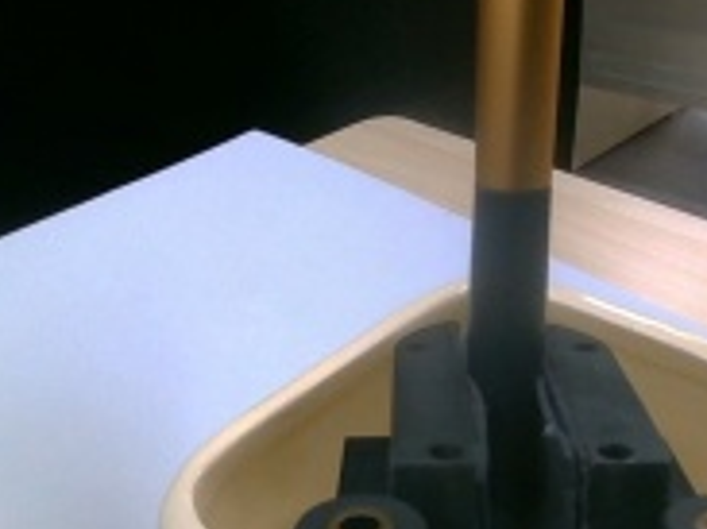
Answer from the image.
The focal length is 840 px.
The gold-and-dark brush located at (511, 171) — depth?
Along the camera's viewing axis, the gold-and-dark brush located at (511, 171) is 0.086 meters out.
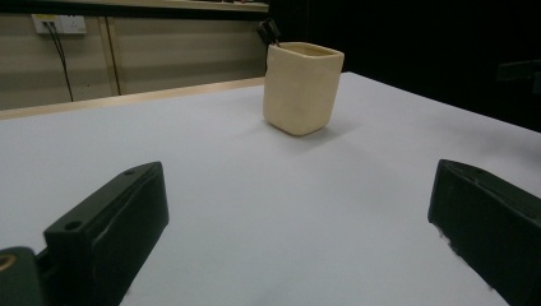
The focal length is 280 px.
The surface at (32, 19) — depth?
Along the camera's viewing axis, the surface at (32, 19) is 1.077 meters out.
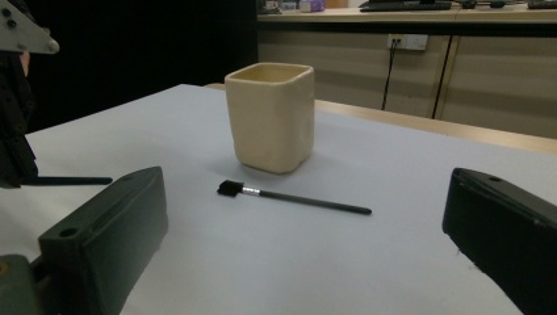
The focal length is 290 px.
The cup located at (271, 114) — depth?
Along the camera's viewing axis, the cup located at (271, 114) is 0.292 meters out.
